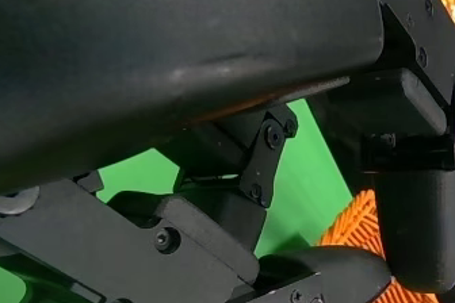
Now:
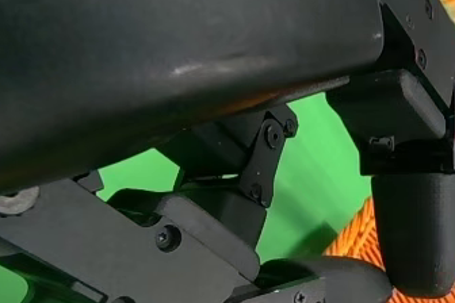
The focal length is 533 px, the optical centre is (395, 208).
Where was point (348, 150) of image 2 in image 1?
[326, 161]
